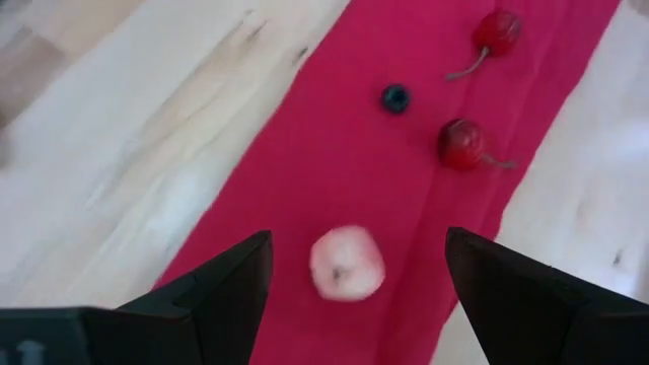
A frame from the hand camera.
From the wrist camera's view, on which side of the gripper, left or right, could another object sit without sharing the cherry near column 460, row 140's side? left
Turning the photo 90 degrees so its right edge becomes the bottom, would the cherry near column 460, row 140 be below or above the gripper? below
